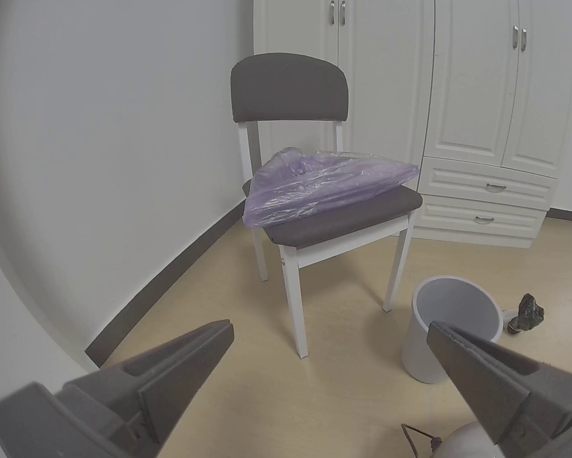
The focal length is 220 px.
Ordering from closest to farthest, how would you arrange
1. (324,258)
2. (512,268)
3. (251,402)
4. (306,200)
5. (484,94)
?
1. (306,200)
2. (324,258)
3. (251,402)
4. (484,94)
5. (512,268)

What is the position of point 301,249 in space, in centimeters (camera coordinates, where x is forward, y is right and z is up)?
(38.8, 2.8, -3.6)

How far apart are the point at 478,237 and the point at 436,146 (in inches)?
22.74

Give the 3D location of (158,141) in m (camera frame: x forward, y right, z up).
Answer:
(0.758, -0.509, 0.326)

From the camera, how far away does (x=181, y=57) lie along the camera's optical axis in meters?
0.729

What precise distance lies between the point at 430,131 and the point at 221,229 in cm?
116.1

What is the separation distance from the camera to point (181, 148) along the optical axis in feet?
2.873

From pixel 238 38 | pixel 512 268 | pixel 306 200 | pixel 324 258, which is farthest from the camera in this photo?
pixel 238 38

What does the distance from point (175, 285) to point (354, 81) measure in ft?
3.787

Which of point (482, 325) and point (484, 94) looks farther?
point (484, 94)

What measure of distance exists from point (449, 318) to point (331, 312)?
38.3 cm

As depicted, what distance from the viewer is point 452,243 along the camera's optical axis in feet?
3.047

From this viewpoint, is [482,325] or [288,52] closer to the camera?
[482,325]

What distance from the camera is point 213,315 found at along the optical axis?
2.474 ft

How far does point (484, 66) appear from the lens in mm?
488

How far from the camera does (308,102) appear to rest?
60.4cm

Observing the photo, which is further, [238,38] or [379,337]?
[238,38]

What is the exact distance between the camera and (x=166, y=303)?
81.6 cm

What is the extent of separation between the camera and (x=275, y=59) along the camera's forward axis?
0.524m

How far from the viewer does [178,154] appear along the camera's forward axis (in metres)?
0.867

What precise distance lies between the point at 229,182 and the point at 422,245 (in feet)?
3.668

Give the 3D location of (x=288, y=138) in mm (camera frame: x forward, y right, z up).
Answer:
(991, 0, 435)

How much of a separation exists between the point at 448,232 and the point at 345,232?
91.4 cm
